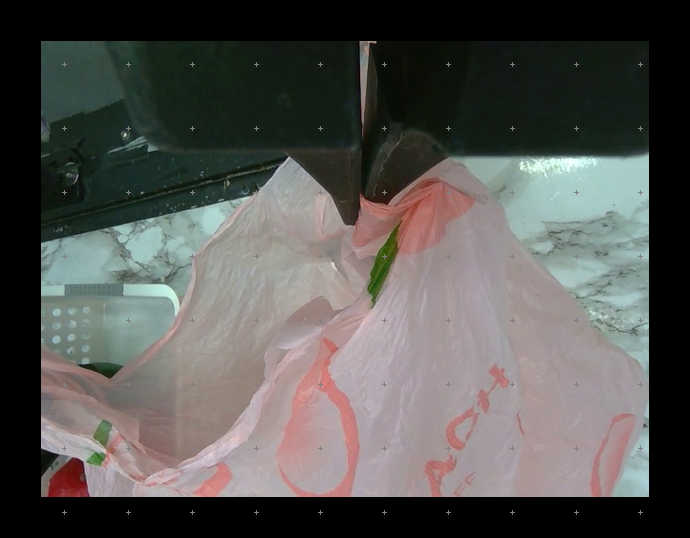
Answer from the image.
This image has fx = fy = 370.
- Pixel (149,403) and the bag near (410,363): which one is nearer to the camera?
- Comparing pixel (149,403) with the bag near (410,363), the nearer to the camera is the bag near (410,363).
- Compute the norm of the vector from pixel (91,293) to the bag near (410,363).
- Pixel (91,293) and the bag near (410,363) sit about 33.7 centimetres from each other.
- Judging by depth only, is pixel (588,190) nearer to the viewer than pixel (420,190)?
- no
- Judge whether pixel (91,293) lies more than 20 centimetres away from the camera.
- yes
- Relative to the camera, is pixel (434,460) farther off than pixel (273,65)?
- yes
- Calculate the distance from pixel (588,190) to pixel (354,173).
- The segment joining pixel (588,190) and pixel (354,173) has a length of 26.2 centimetres.
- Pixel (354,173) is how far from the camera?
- The scene depth at pixel (354,173) is 9.0 centimetres.
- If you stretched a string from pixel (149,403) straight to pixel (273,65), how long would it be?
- The direct distance between pixel (149,403) and pixel (273,65) works out to 28.7 centimetres.
